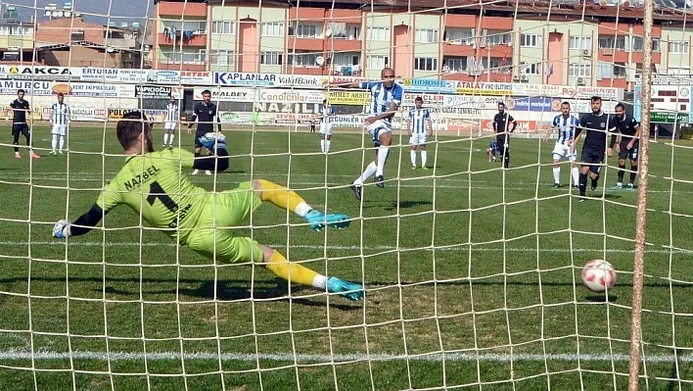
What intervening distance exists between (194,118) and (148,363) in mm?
4243

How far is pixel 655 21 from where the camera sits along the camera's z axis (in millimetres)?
6027

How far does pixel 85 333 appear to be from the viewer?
632cm

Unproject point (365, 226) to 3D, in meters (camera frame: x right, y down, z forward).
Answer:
(0.24, 0.39, 11.51)

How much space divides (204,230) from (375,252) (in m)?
3.22

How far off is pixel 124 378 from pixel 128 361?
12.7 inches

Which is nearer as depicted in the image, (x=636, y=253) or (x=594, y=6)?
(x=636, y=253)

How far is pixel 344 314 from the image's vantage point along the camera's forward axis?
6.98 m

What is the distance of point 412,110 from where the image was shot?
801cm

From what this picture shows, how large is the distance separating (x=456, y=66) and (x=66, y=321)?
134 inches

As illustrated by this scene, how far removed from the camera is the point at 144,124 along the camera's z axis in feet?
21.5

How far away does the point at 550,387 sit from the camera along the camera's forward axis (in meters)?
5.33

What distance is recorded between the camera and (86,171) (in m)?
20.2

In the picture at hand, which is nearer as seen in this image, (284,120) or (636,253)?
(636,253)

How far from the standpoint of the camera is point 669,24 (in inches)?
240

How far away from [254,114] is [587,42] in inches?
97.7

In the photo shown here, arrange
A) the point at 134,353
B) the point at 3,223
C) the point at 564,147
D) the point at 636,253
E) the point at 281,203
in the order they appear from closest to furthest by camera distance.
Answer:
the point at 636,253
the point at 134,353
the point at 281,203
the point at 3,223
the point at 564,147

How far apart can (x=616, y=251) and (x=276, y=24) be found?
5.36 meters

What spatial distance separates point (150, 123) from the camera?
6.74 m

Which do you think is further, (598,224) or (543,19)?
(598,224)

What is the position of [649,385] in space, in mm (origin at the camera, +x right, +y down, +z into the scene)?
(1758, 1102, 5398)

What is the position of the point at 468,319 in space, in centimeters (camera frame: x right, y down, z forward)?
(90, 91, 684)

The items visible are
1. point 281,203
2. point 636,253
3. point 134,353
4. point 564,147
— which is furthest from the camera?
point 564,147
